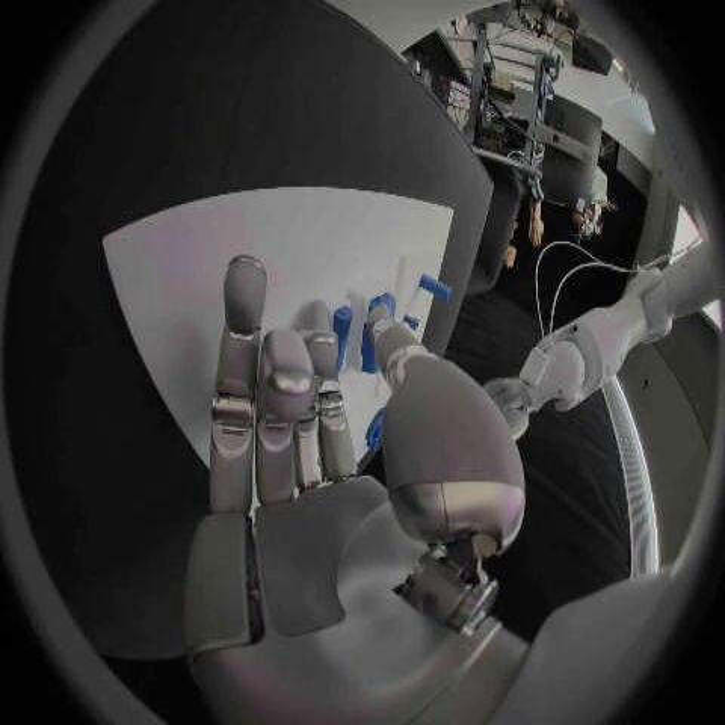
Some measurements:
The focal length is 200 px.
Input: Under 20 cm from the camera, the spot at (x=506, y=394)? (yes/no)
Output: no
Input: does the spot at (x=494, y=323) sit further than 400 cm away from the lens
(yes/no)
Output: no
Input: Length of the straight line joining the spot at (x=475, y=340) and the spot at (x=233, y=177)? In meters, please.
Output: 1.992
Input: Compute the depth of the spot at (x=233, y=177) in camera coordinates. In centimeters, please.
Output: 6.8
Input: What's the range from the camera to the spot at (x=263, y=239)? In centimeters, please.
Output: 9.2
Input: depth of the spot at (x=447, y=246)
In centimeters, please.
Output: 32.4
